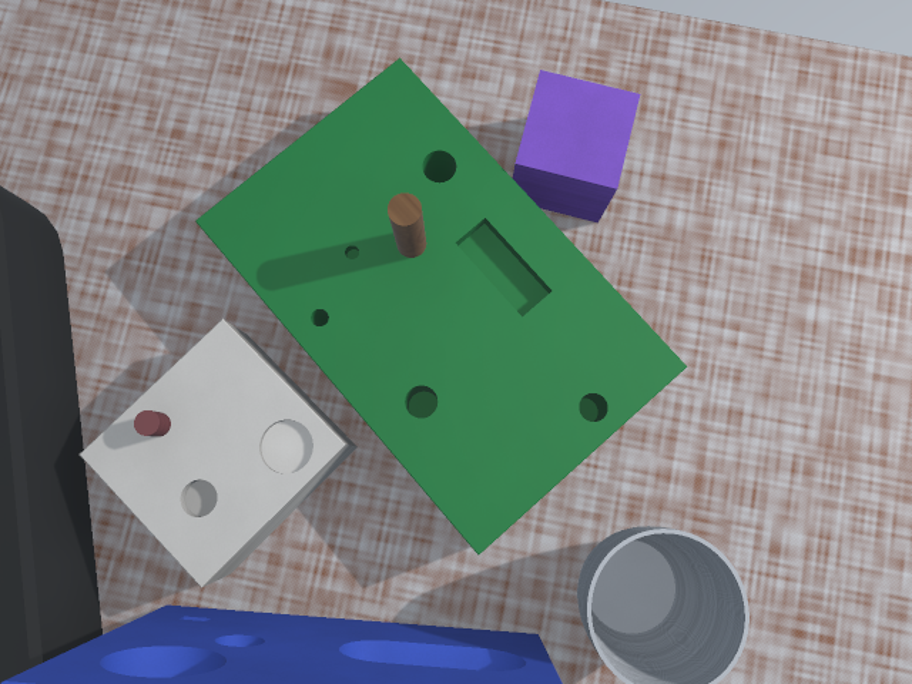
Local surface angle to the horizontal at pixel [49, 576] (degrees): 90
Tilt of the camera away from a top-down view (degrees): 10
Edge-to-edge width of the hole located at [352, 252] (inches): 0.3
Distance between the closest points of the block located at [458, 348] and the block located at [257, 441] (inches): 0.5
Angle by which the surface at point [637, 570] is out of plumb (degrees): 90
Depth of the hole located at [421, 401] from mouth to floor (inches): 1.1
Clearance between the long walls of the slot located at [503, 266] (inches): 0.7
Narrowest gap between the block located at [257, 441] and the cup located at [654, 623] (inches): 4.7
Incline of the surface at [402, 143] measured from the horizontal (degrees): 0
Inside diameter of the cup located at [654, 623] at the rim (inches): 2.4
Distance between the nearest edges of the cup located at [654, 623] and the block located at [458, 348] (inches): 1.3
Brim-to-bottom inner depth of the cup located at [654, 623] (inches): 2.7
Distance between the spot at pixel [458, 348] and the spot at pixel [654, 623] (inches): 6.5
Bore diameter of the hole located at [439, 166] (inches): 0.7
